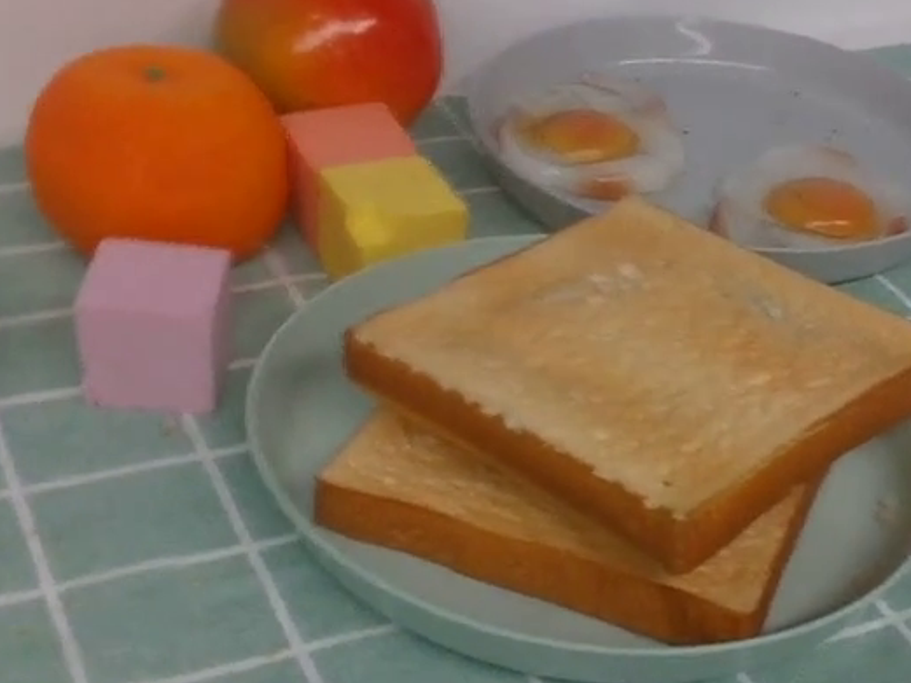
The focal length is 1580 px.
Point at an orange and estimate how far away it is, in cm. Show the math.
Position in the image: (152, 131)
Edge pixels: (25, 148), (287, 154)
Apparent size = sqrt((287 - 25)^2 + (154 - 148)^2) = 262 px
True size: about 7.8 cm
Depth = focal length * true size / apparent size = 1580 * 7.8 / 262 = 47.0 cm
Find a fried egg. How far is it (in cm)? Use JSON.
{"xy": [588, 131], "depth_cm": 58.7}
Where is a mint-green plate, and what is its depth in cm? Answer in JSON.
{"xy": [875, 512], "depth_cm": 45.2}
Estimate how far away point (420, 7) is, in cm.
55.4
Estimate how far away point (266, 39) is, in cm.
52.8
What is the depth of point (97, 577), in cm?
39.9
